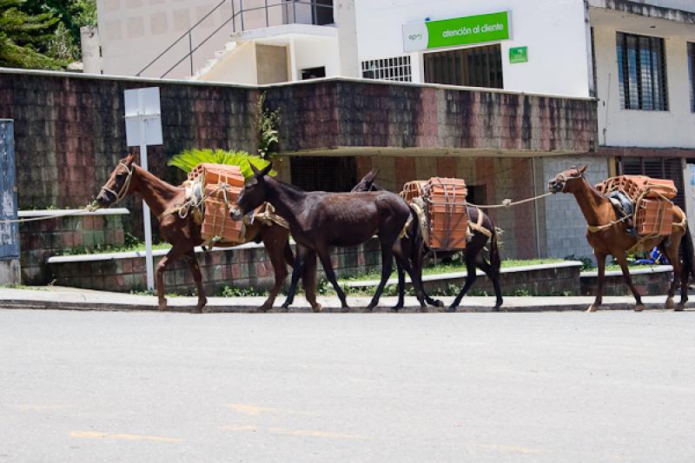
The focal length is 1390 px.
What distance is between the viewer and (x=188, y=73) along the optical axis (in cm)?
4284

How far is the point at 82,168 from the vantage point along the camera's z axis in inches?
1005

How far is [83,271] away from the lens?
23.0 metres

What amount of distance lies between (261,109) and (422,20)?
33.0 feet

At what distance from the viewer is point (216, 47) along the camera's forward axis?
43.6 metres

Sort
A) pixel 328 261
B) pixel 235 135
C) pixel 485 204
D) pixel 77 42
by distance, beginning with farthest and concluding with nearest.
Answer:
pixel 77 42, pixel 485 204, pixel 235 135, pixel 328 261

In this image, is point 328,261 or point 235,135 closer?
point 328,261

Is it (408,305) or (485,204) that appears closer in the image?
(408,305)

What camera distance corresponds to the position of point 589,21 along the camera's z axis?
3597 centimetres

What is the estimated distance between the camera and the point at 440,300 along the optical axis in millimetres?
24156

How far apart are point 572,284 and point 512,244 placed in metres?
5.55

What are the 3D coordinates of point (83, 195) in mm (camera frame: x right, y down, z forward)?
(-4830, -652, 25500)

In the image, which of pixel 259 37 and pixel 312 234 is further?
pixel 259 37

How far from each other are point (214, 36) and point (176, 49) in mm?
1361

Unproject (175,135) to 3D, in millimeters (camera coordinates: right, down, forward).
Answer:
(-3393, -1897, 27391)

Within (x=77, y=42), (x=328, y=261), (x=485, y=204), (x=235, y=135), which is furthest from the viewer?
(x=77, y=42)

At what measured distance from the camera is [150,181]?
20.8m

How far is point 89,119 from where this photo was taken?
25.6 metres

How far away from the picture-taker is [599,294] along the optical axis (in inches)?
835

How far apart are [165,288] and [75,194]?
3.19 metres

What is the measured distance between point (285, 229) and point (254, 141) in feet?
28.3

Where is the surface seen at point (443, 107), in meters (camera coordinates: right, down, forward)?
(2.20, -2.85, 31.91)

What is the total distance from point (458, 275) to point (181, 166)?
604 centimetres
